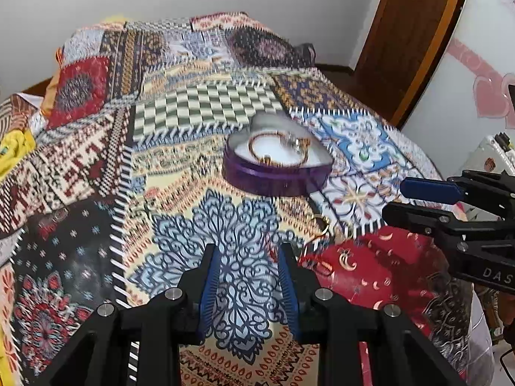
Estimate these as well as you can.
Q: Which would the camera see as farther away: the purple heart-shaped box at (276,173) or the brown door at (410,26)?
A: the brown door
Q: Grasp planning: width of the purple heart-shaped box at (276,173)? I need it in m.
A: around 0.099 meters
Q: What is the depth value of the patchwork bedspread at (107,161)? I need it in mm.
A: around 215 millimeters
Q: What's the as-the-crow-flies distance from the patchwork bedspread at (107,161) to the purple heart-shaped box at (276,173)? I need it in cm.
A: around 18.1 centimeters
